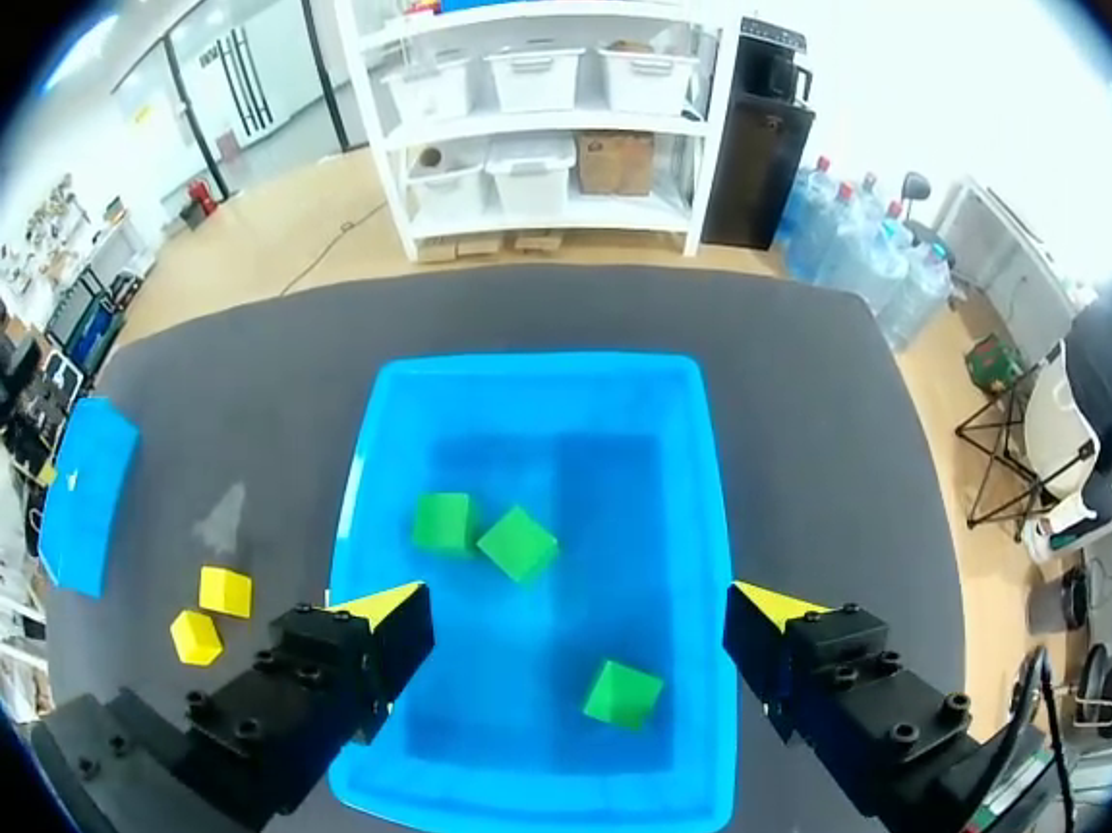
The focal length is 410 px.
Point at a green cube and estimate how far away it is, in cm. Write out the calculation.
Position in the image: (523, 547)
Edges: (497, 523), (543, 568)
Apparent size = sqrt((543 - 497)**2 + (568 - 523)**2) = 64 px
Actual size ~ 3.2 cm
Depth = focal length * actual size / apparent size = 410 * 3.2 / 64 = 20.5 cm
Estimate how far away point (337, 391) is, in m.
0.281
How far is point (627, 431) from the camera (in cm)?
25.4
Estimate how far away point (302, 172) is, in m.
2.097
